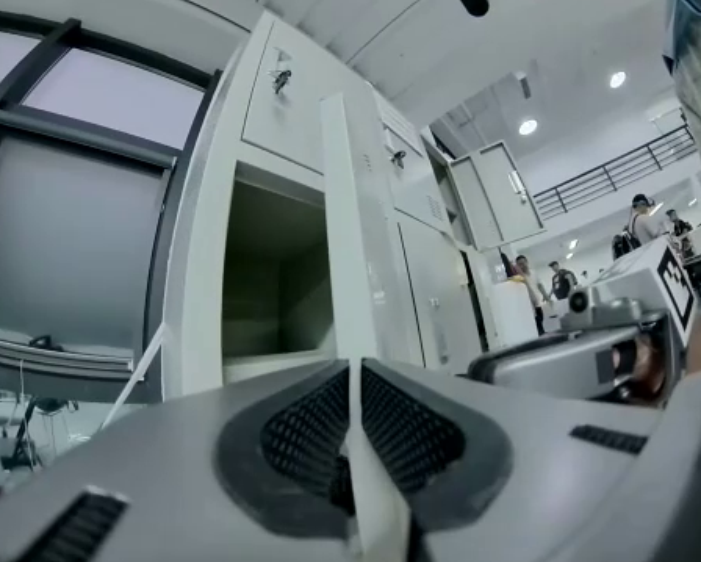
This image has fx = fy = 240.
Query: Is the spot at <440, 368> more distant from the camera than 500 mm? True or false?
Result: False
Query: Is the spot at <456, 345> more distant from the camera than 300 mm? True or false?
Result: True
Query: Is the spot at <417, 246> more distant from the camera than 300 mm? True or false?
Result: True
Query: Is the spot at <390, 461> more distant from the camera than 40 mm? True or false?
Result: True
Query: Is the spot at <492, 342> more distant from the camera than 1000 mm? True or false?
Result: False
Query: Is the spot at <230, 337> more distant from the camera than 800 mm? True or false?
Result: False
